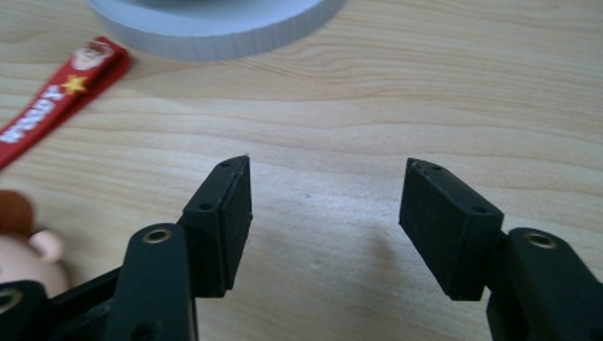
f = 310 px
Say the depth of the point at 400,61. (in inches) 6.3 inches
Is the camera closer to the point at 154,198 than to the point at 370,73? (Y/N) Y
Camera-to-point at 505,191 range, in inches? 5.0 inches
What's the distance to the point at 142,81 from the camera position, in inches? 6.1 inches
